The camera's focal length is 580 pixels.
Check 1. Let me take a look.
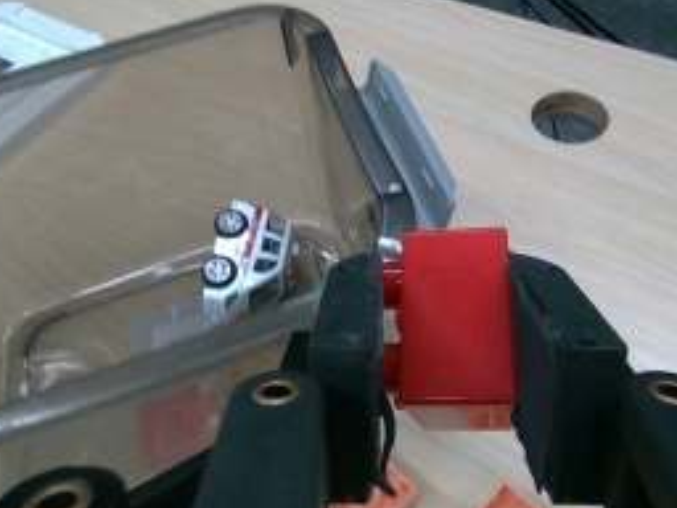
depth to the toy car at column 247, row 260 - 29.1 cm
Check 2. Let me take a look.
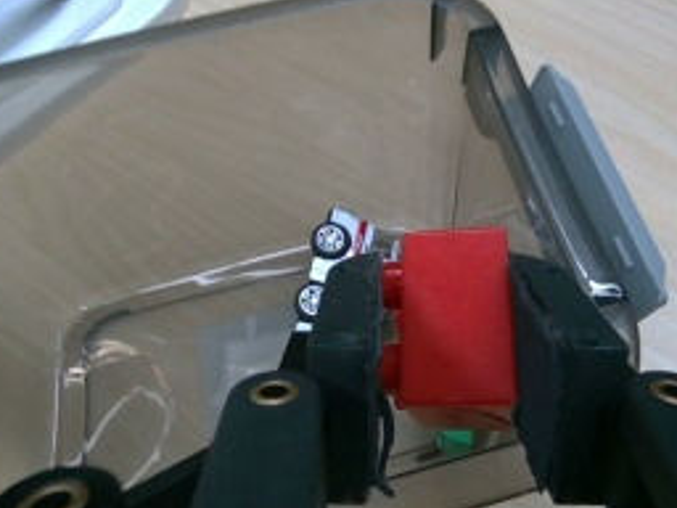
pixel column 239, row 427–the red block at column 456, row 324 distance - 4.6 cm
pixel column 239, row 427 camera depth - 6.5 cm
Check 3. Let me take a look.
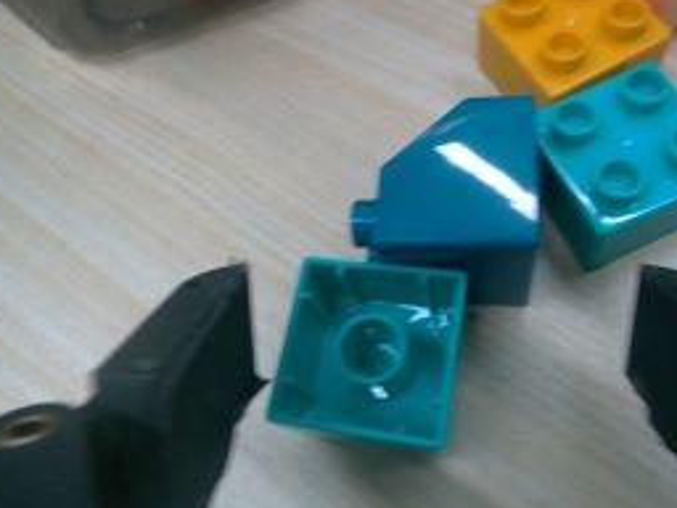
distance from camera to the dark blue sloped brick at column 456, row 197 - 10.2 cm
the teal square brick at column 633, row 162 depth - 10.6 cm
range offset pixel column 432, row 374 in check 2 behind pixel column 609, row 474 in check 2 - 2.2 cm
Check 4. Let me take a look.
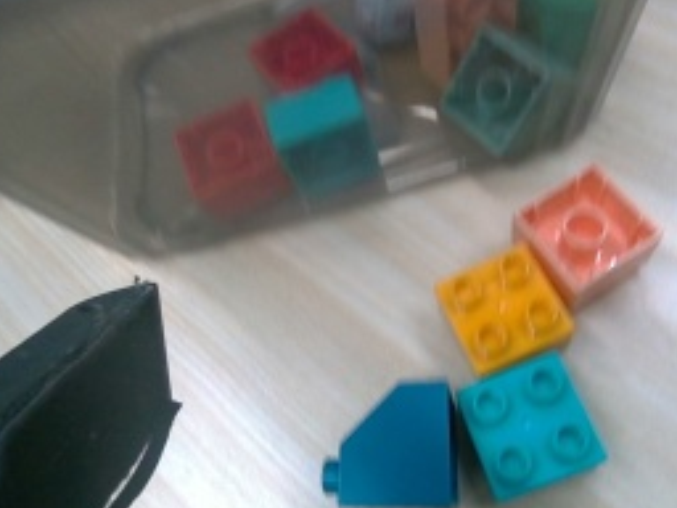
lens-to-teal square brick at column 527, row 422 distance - 15.3 cm
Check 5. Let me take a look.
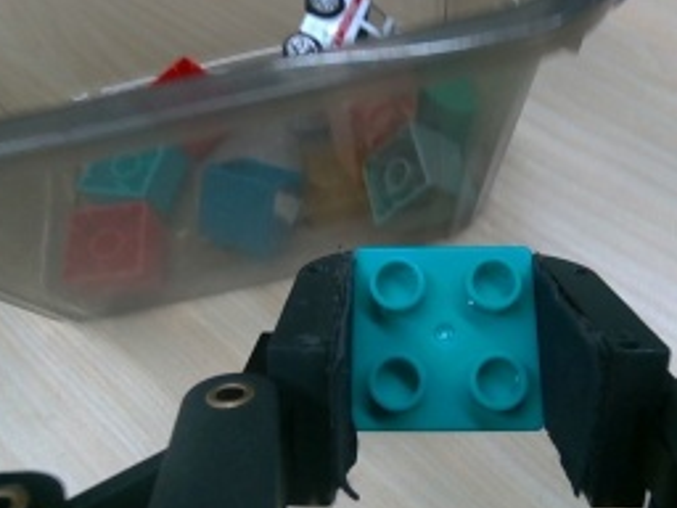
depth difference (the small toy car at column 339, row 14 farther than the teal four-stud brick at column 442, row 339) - 15.4 cm
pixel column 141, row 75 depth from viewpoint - 31.0 cm
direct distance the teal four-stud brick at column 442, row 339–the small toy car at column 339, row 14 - 19.3 cm
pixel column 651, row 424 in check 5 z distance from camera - 6.7 cm
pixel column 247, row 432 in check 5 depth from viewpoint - 6.3 cm
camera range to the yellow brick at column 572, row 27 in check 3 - 12.3 cm
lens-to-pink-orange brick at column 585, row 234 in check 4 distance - 17.1 cm
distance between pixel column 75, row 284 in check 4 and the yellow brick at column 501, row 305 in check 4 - 16.6 cm
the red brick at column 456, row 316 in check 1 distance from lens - 10.0 cm
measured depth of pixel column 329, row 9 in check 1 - 47.4 cm
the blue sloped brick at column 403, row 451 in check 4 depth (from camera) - 14.7 cm
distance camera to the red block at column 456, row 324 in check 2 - 9.8 cm
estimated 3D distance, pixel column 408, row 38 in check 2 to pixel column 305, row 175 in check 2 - 8.5 cm
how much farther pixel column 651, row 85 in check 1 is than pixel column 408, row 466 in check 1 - 10.9 cm
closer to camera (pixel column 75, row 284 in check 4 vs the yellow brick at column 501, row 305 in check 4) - The yellow brick at column 501, row 305 in check 4
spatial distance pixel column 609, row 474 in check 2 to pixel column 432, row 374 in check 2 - 3.1 cm
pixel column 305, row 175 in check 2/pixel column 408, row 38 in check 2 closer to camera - Pixel column 408, row 38 in check 2
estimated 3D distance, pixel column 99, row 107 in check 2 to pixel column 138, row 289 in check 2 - 11.3 cm
